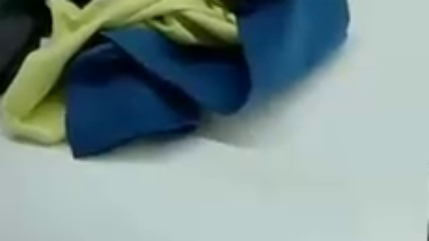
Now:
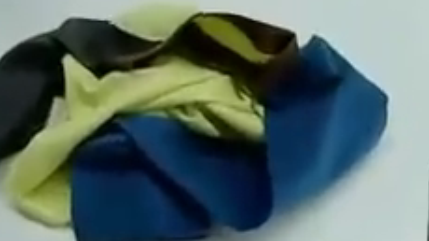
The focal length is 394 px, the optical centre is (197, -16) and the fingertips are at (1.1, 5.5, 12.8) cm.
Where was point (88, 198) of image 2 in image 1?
[81, 110]
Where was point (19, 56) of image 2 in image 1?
[7, 4]
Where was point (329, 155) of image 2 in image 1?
[300, 49]
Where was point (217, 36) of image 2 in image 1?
out of view
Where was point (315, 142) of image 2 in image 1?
[285, 38]
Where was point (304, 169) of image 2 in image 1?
[279, 62]
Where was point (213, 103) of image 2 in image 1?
[188, 10]
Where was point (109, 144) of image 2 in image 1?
[97, 54]
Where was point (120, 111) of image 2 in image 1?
[104, 25]
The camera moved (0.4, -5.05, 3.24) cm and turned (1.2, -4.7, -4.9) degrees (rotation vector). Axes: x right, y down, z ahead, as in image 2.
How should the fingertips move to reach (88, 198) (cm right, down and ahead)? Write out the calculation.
Match in image 1: (81, 110)
Lens distortion: too large to triangulate
Depth ≈ 20.7 cm
Right of the camera ≈ -6.6 cm
Down from the camera ≈ 13.0 cm
Offset = (right, down, depth) − fingertips = (-6.6, 13.0, 20.7) − (1.1, 5.5, 12.8) = (-7.7, 7.5, 7.9) cm
If I closed now, would that point be between the fingertips? no
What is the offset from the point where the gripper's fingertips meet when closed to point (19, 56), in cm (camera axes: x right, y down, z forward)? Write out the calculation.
Match in image 1: (7, 4)
Lens distortion: too large to triangulate
Depth ≈ 31.7 cm
Right of the camera ≈ -15.7 cm
Down from the camera ≈ 6.4 cm
Offset = (right, down, depth) − fingertips = (-15.7, 6.4, 31.7) − (1.1, 5.5, 12.8) = (-16.8, 0.9, 18.9) cm
If I closed now, would that point be between the fingertips? no
